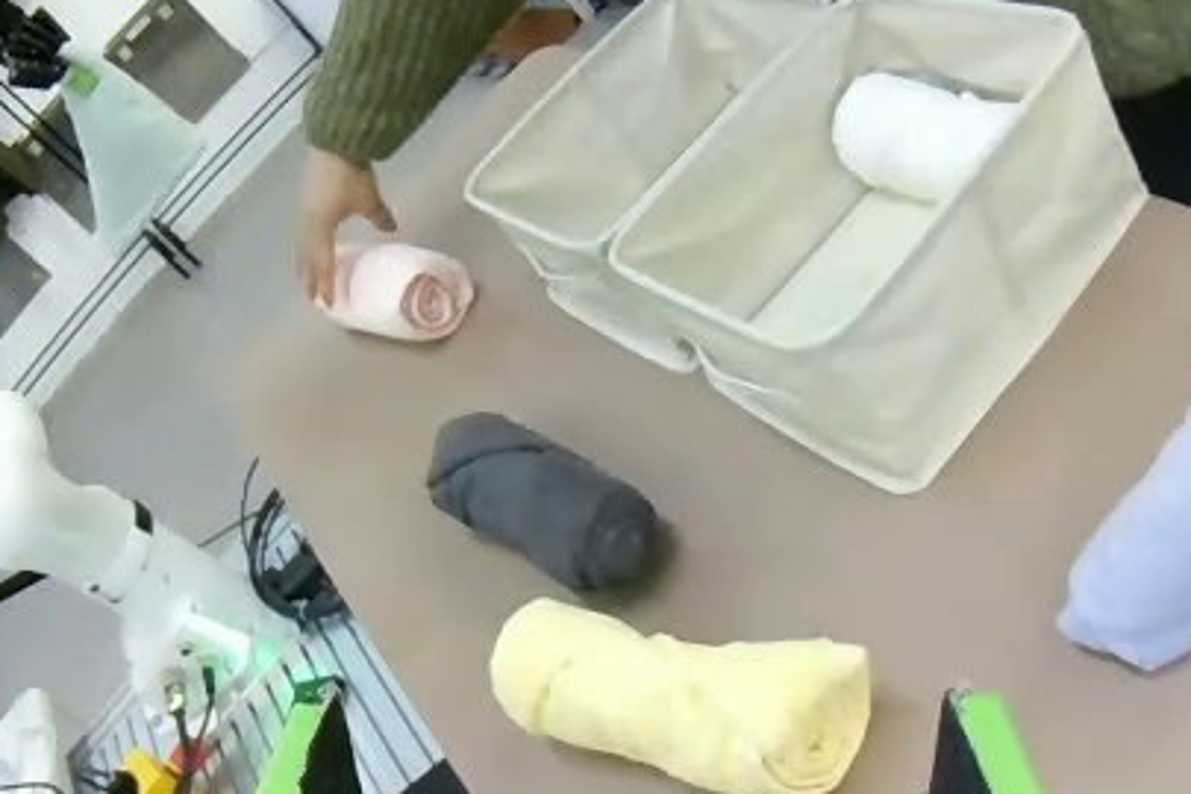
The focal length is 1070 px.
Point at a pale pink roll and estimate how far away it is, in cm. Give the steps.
Position in the image: (395, 289)
Opposite edges: (391, 335), (411, 246)
Span in pixels = sqrt((411 - 391)^2 + (335 - 246)^2) = 91 px
True span: about 8.6 cm
Depth = focal length * true span / span in pixels = 1070 * 8.6 / 91 = 101.1 cm
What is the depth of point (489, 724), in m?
0.702
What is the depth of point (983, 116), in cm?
67.1
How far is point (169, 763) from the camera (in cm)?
102.2
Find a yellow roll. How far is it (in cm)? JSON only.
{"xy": [760, 721], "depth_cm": 50.0}
